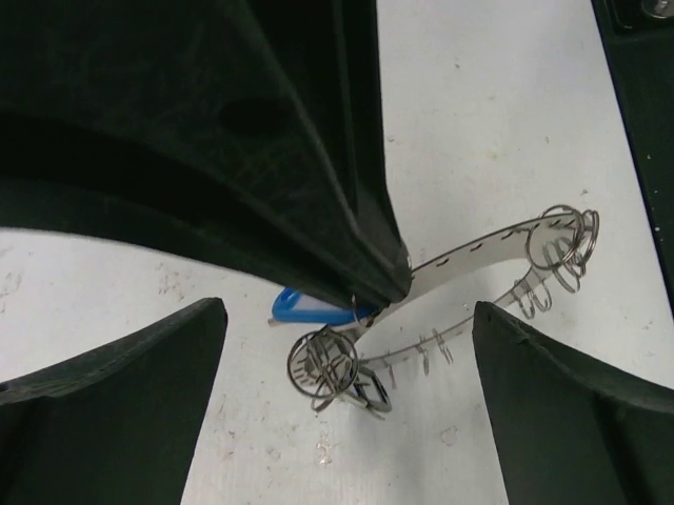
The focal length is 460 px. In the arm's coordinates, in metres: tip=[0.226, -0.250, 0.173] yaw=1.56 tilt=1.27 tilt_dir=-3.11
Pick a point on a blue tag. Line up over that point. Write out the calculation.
Blue tag: at (295, 307)
Where the gripper would land: (347, 309)
Gap right in the picture ~ -0.017 m
Gap up in the picture ~ 0.001 m
Picture right, in the arm's axes = (cos(yaw), sin(yaw)) = (cos(1.56), sin(1.56)) = (0.011, 1.000)
Picture up, in the arm's axes = (-sin(yaw), cos(yaw)) = (-1.000, 0.011)
Move = gap right * picture right + gap up * picture up = -0.017 * (0.011, 1.000) + 0.001 * (-1.000, 0.011) = (-0.001, -0.017) m
New position = tip + move = (0.226, -0.250) + (-0.001, -0.017) = (0.225, -0.267) m
Distance to move = sqrt((-0.001)**2 + (-0.017)**2) = 0.017 m
Already lined up (within 0.02 m)? 0.017 < 0.02, so yes
